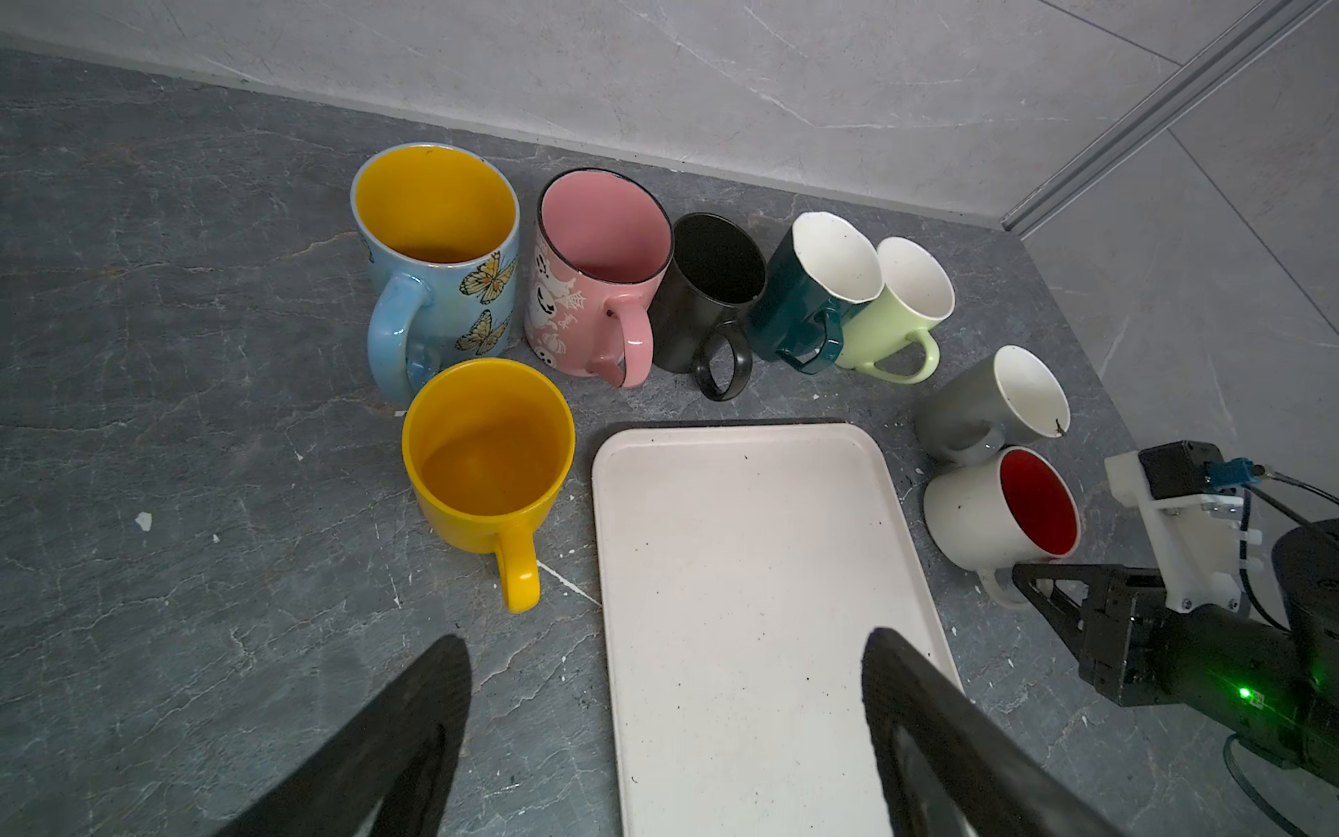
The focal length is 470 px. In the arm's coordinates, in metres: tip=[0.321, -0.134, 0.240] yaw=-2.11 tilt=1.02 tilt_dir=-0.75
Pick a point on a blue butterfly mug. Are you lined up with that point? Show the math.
Blue butterfly mug: pixel (434, 204)
Going straight down, the gripper lands at: (540, 680)
Error right in the image ≈ -0.105 m
Error up in the image ≈ 0.244 m
Image right, in the arm's axes = (cos(yaw), sin(yaw)) = (cos(-2.11), sin(-2.11)) = (-0.513, -0.858)
Image up, in the arm's axes = (-sin(yaw), cos(yaw)) = (0.858, -0.513)
Move = error right × image right + error up × image up = -0.105 × (-0.513, -0.858) + 0.244 × (0.858, -0.513) = (0.263, -0.035) m
Target = tip + move = (0.321, -0.134) + (0.263, -0.035) = (0.584, -0.169) m
Length of the move = √(0.263² + (-0.035)²) = 0.265 m
Lined up (within 0.02 m)? 0.265 ≥ 0.02, so no
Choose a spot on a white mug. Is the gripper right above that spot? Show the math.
White mug: pixel (1001, 513)
Going straight down, the gripper lands at: (540, 680)
Error right in the image ≈ 0.330 m
Error up in the image ≈ 0.103 m
Image right, in the arm's axes = (cos(yaw), sin(yaw)) = (cos(-2.11), sin(-2.11)) = (-0.513, -0.858)
Image up, in the arm's axes = (-sin(yaw), cos(yaw)) = (0.858, -0.513)
Move = error right × image right + error up × image up = 0.330 × (-0.513, -0.858) + 0.103 × (0.858, -0.513) = (-0.081, -0.336) m
Target = tip + move = (0.321, -0.134) + (-0.081, -0.336) = (0.240, -0.470) m
Length of the move = √((-0.081)² + (-0.336)²) = 0.346 m
Lined up (within 0.02 m)? 0.346 ≥ 0.02, so no
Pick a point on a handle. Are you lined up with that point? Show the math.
Handle: pixel (406, 294)
Going straight down, the gripper lands at: (540, 680)
Error right in the image ≈ -0.099 m
Error up in the image ≈ 0.162 m
Image right, in the arm's axes = (cos(yaw), sin(yaw)) = (cos(-2.11), sin(-2.11)) = (-0.513, -0.858)
Image up, in the arm's axes = (-sin(yaw), cos(yaw)) = (0.858, -0.513)
Move = error right × image right + error up × image up = -0.099 × (-0.513, -0.858) + 0.162 × (0.858, -0.513) = (0.190, 0.002) m
Target = tip + move = (0.321, -0.134) + (0.190, 0.002) = (0.511, -0.132) m
Length of the move = √(0.190² + 0.002²) = 0.190 m
Lined up (within 0.02 m)? 0.190 ≥ 0.02, so no
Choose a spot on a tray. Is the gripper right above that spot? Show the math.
Tray: pixel (755, 547)
Going straight down, the gripper lands at: (540, 680)
Error right in the image ≈ 0.151 m
Error up in the image ≈ 0.082 m
Image right, in the arm's axes = (cos(yaw), sin(yaw)) = (cos(-2.11), sin(-2.11)) = (-0.513, -0.858)
Image up, in the arm's axes = (-sin(yaw), cos(yaw)) = (0.858, -0.513)
Move = error right × image right + error up × image up = 0.151 × (-0.513, -0.858) + 0.082 × (0.858, -0.513) = (-0.007, -0.172) m
Target = tip + move = (0.321, -0.134) + (-0.007, -0.172) = (0.314, -0.306) m
Length of the move = √((-0.007)² + (-0.172)²) = 0.172 m
Lined up (within 0.02 m)? 0.172 ≥ 0.02, so no
